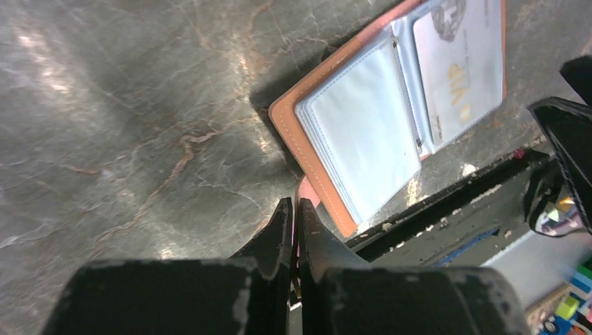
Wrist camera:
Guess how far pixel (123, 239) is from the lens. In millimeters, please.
138 millimeters
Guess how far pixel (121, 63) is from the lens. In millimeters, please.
109 millimeters
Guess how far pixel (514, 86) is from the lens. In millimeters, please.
232 millimeters
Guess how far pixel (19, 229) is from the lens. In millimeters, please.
117 millimeters
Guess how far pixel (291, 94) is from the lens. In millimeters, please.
137 millimeters
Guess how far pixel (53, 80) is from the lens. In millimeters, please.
102 millimeters
